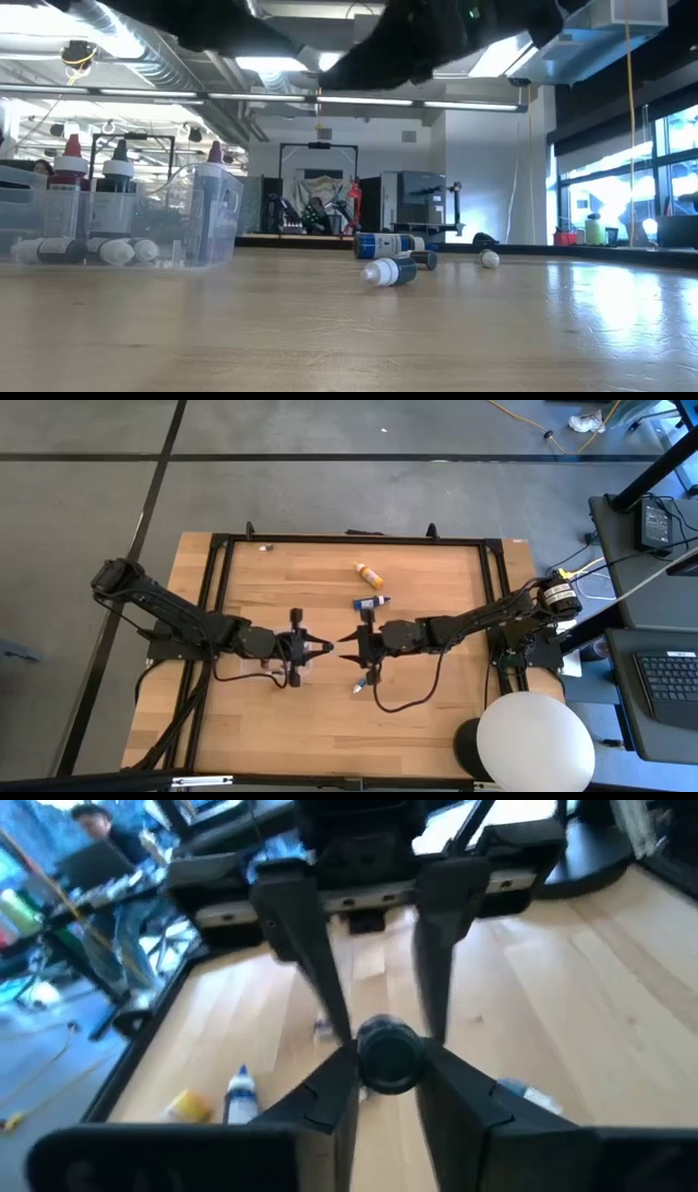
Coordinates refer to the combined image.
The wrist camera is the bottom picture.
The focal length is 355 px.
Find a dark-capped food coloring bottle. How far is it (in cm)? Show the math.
Position in the image: (390, 1054)
Edge pixels: (358, 1055), (423, 1055)
Size in pixels = 423 - 358 = 65 px
True size ≈ 1.8 cm
Distance = focal length * true size / size in pixels = 355 * 1.8 / 65 = 9.8 cm
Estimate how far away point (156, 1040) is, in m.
0.553
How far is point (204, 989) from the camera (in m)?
0.620
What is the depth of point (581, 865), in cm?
44.0
